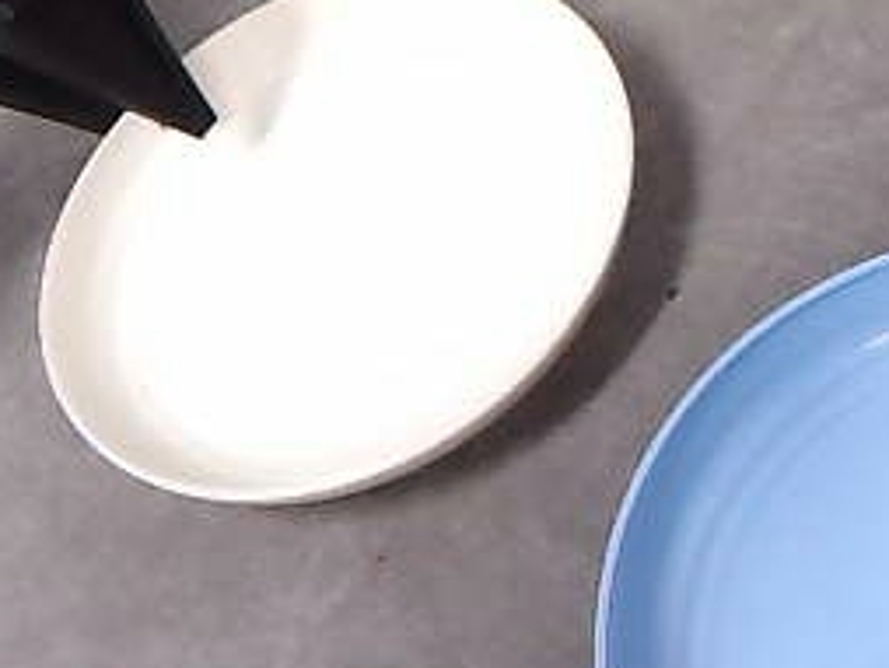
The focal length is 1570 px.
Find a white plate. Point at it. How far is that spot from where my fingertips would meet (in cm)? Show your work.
Where the fingertips would meet: at (390, 534), depth ~ 12.3 cm
White plate: at (299, 299), depth ~ 48.8 cm
Forward = object depth - fingertip depth = 48.8 - 12.3 = 36.5 cm
Right of the fingertips ~ -2.5 cm
Down from the fingertips ~ 1.5 cm
Straight-line distance = sqrt(forward**2 + right**2 + down**2) = sqrt(36.5**2 + (-2.5)**2 + 1.5**2) = 36.6 cm
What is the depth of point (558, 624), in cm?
39.7
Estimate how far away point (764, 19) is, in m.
0.49
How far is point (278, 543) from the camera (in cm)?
44.8
